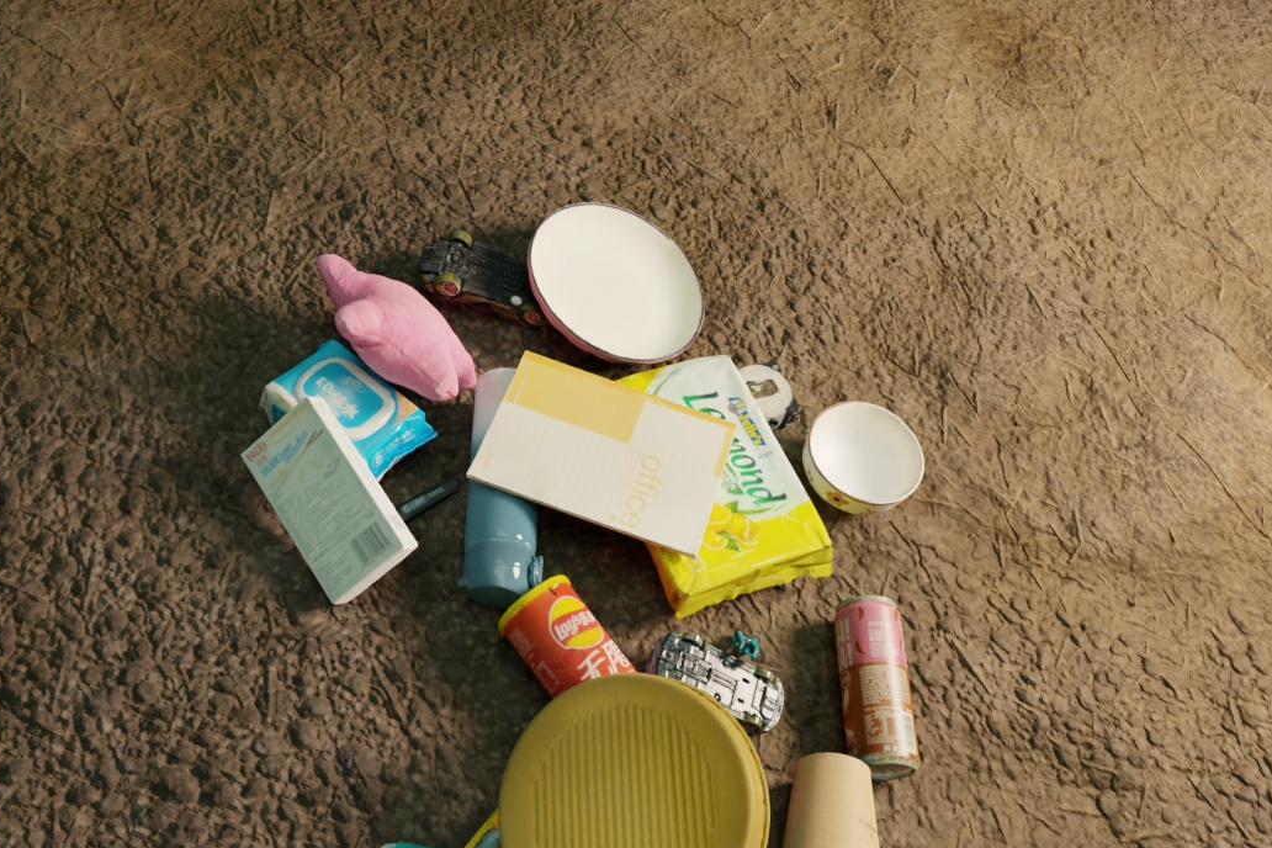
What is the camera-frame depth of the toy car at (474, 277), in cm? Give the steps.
Edges: (418, 273), (539, 306)
Physical size across the line of sight ~ 12.4 cm
Apparent size = sqrt((539 - 418)**2 + (306 - 273)**2) = 125 px
Focal length ~ 1130 px
Distance from the camera = focal length * physical size / apparent size = 1130 * 12.4 / 125 = 112.1 cm
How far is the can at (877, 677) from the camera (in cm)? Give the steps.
Edges: (861, 596), (888, 779)
Physical size across the line of sight ~ 15.8 cm
Apparent size = sqrt((888 - 861)**2 + (779 - 596)**2) = 185 px
Distance from the camera = focal length * physical size / apparent size = 1130 * 15.8 / 185 = 96.5 cm
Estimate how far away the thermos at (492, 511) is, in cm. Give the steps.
Edges: (515, 368), (495, 608)
Physical size across the line of sight ~ 21.3 cm
Apparent size = sqrt((515 - 495)**2 + (608 - 368)**2) = 241 px
Distance from the camera = focal length * physical size / apparent size = 1130 * 21.3 / 241 = 99.9 cm
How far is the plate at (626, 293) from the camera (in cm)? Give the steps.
Edges: (529, 283), (700, 283)
Physical size across the line of sight ~ 17.2 cm
Apparent size = 700 - 529 = 171 px
Distance from the camera = focal length * physical size / apparent size = 1130 * 17.2 / 171 = 113.7 cm
